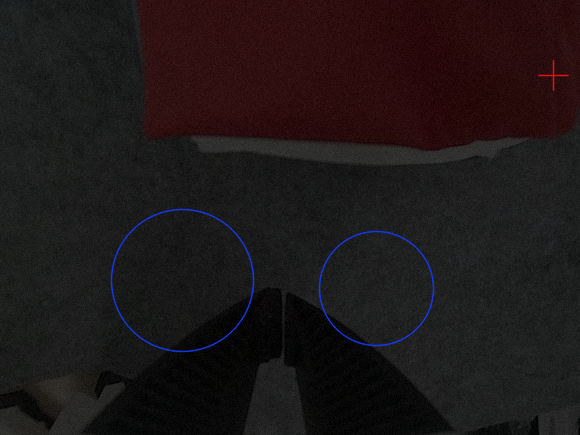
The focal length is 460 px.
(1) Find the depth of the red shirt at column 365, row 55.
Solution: Roughly 14.6 cm
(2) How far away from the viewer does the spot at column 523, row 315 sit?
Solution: Roughly 25.6 cm
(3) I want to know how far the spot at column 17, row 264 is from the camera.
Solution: Roughly 23.0 cm
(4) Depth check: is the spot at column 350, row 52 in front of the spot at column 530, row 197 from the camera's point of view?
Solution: Yes
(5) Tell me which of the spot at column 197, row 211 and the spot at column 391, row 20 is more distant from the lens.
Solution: The spot at column 197, row 211
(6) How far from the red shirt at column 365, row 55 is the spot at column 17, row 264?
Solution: Roughly 19.2 cm
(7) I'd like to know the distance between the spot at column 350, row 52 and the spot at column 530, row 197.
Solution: Roughly 14.8 cm
